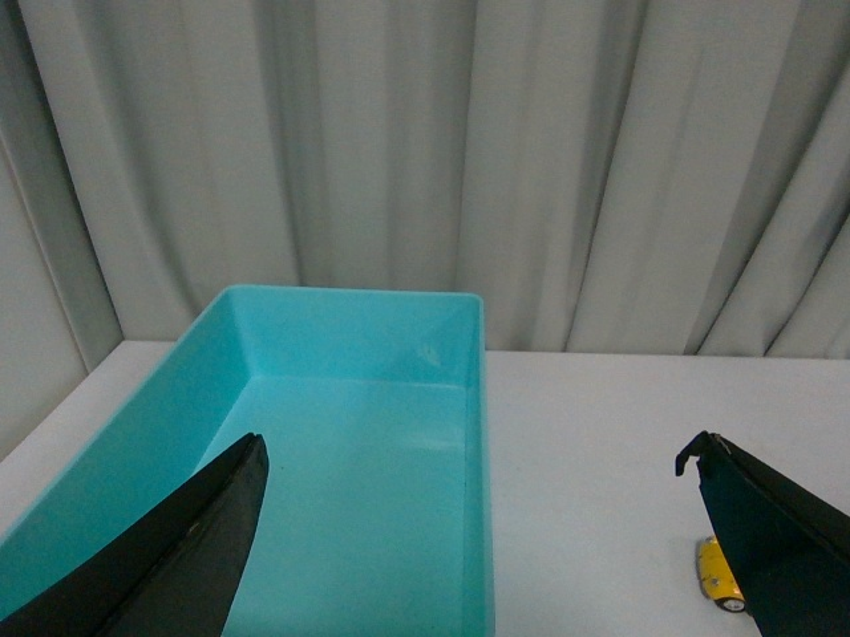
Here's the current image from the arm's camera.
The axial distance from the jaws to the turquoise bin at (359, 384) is 355 millimetres.
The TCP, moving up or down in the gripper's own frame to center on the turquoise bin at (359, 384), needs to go 247 millimetres down.
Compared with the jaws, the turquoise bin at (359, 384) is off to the left.
